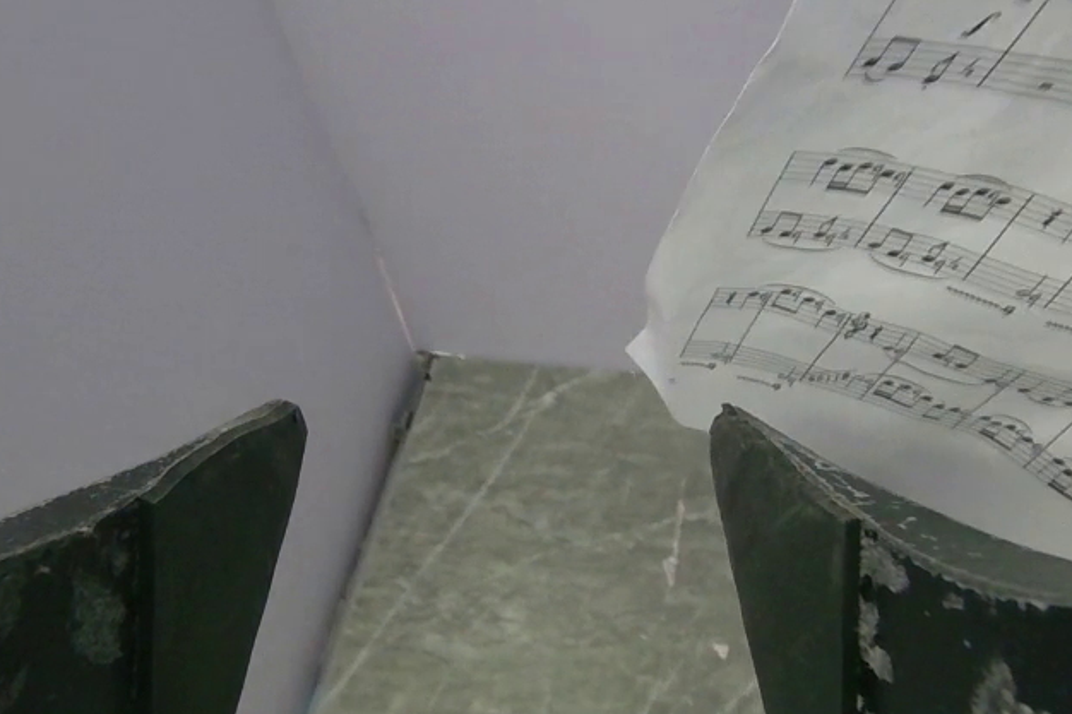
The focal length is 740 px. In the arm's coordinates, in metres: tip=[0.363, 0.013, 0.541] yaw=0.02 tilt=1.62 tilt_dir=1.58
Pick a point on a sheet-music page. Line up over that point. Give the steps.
Sheet-music page: at (956, 273)
Where the gripper would land: below the picture
Gap right in the picture ~ 0.093 m
Gap up in the picture ~ 0.022 m
Picture right, in the arm's axes = (cos(yaw), sin(yaw)) = (cos(0.02), sin(0.02)) = (1.000, 0.020)
Picture up, in the arm's axes = (-sin(yaw), cos(yaw)) = (-0.020, 1.000)
Move = gap right * picture right + gap up * picture up = 0.093 * (1.000, 0.020) + 0.022 * (-0.020, 1.000) = (0.093, 0.024) m
Goal = tip + move = (0.363, 0.013) + (0.093, 0.024) = (0.456, 0.037) m
Length of the move = sqrt(0.093**2 + 0.024**2) = 0.096 m
Lined up before moving (within 0.02 m)? 0.096 >= 0.02, so no
